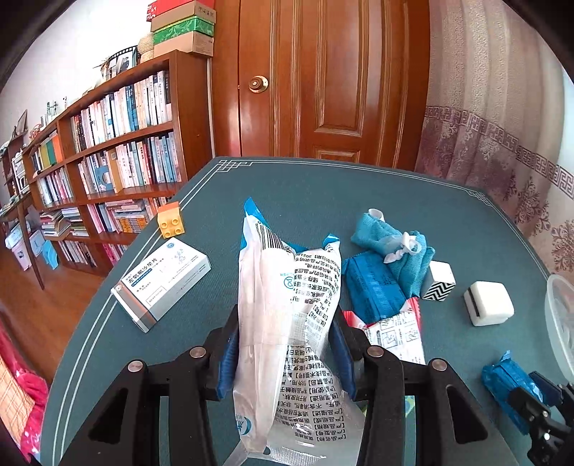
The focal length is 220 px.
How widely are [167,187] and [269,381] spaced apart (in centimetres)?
87.7

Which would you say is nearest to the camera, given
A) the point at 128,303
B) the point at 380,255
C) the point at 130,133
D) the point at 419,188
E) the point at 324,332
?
the point at 324,332

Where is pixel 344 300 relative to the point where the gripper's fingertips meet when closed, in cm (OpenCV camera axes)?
(5.3, 1.2, 7.3)

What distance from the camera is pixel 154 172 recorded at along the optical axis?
75.1cm

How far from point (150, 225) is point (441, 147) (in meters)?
0.740

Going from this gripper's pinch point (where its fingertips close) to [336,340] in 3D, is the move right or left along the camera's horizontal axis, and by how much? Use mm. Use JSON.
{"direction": "right", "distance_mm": 20}

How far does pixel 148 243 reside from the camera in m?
0.258

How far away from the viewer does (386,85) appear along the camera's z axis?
1.955 ft

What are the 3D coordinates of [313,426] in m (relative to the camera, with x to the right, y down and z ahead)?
(0.010, 0.069, 0.067)

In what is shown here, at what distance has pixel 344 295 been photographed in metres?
0.208

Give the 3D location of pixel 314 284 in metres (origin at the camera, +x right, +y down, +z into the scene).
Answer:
(0.011, 0.015, 0.097)

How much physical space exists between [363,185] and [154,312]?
39.0 cm

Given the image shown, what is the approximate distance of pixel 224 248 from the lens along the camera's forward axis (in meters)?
0.256

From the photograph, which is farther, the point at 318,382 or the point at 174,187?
the point at 174,187

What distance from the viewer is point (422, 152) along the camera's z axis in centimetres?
65.5

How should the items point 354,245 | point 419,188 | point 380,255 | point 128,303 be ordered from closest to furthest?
point 128,303 → point 380,255 → point 354,245 → point 419,188

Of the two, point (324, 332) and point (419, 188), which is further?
point (419, 188)

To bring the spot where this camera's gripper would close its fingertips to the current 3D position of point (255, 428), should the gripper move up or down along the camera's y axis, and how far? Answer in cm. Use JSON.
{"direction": "down", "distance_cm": 3.5}

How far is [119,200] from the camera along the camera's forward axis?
75.0cm

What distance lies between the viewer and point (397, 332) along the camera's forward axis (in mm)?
134

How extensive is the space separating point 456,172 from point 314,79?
575 mm

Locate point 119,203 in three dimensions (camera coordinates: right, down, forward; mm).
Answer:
(-823, -234, 824)

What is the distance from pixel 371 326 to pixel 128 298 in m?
0.213

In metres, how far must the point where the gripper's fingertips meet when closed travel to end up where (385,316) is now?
0.087

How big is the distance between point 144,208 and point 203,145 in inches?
16.24

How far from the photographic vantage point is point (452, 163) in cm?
44.1
